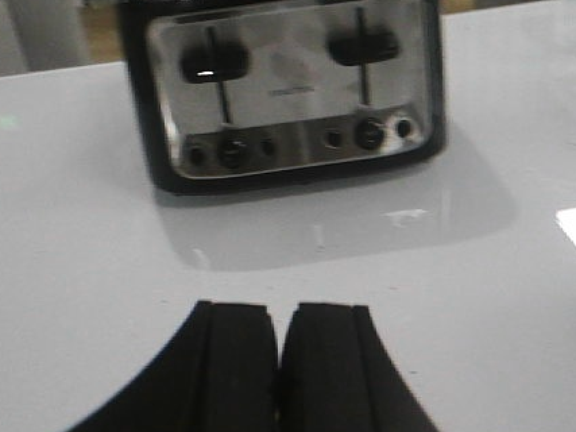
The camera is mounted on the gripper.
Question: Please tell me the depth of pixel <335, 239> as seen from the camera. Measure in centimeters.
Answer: Approximately 51.2 cm

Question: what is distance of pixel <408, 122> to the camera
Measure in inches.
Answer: Approximately 21.7 in

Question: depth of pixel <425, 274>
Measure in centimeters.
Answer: Approximately 46.6 cm

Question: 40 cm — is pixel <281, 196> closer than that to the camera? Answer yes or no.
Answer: No

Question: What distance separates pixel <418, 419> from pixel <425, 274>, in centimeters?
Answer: Approximately 38.7 cm

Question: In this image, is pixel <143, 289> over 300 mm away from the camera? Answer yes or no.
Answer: Yes

